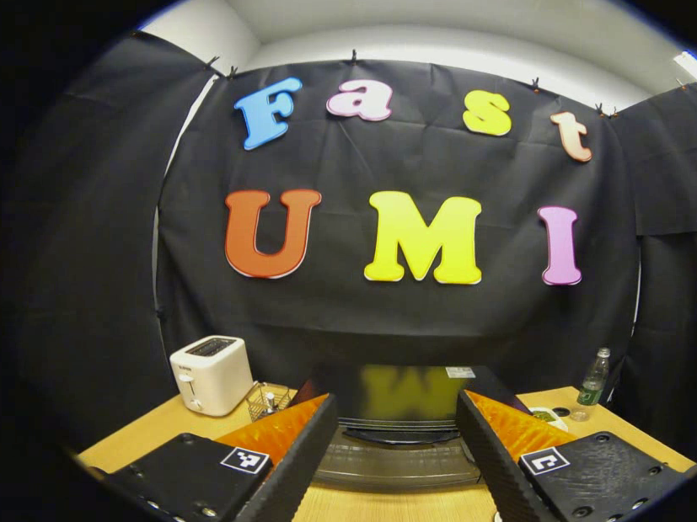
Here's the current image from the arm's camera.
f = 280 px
<question>For the log: distance between the oven near column 398, row 429 and the white toaster near column 211, row 374?</question>
<answer>37.6 cm</answer>
<question>In this picture, how far from the camera is the white toaster near column 211, row 374?</question>
<answer>42.3 cm</answer>
<question>i need the depth for the oven near column 398, row 429</question>
<answer>22.0 cm</answer>
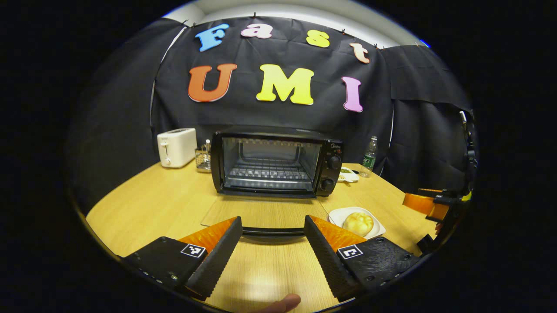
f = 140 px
<question>For the log: distance between the black electric oven near column 279, row 162 and the white toaster near column 176, row 147?</question>
<answer>39.6 cm</answer>
<question>In this picture, how far from the camera is the black electric oven near column 279, row 162?</question>
<answer>50.8 cm</answer>
<question>i need the depth for the white toaster near column 176, row 147</question>
<answer>41.9 cm</answer>
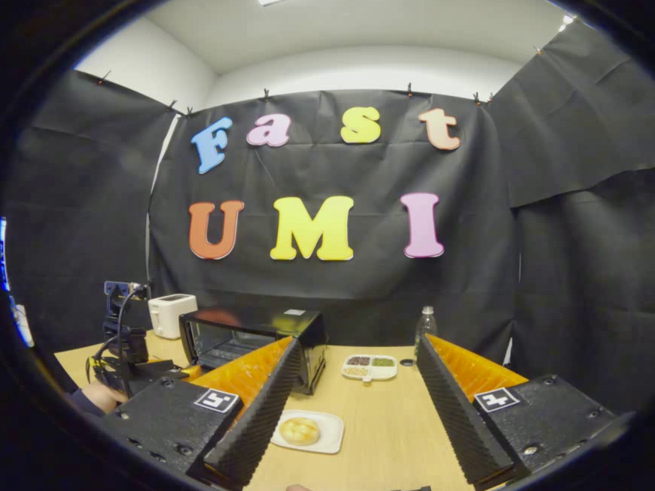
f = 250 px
<question>For the log: distance between the spot at pixel column 549, row 231 and the spot at pixel column 433, row 185?</question>
<answer>53.5 cm</answer>
<question>In this picture, how far from the camera is the spot at pixel column 433, row 185?</question>
<answer>91.5 cm</answer>
<question>i need the depth for the spot at pixel column 285, row 368</question>
<answer>11.8 cm</answer>
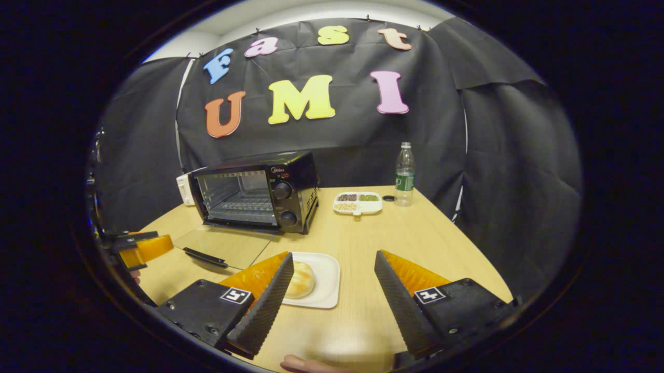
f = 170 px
<question>For the log: distance between the white plate near column 324, row 287 and the spot at pixel column 247, row 129?</question>
<answer>91.8 cm</answer>
<question>In this picture, how far from the camera is the divided snack tray near column 357, row 203?</question>
<answer>53.8 cm</answer>
<question>i need the depth for the white plate near column 324, row 287</question>
<answer>24.1 cm</answer>
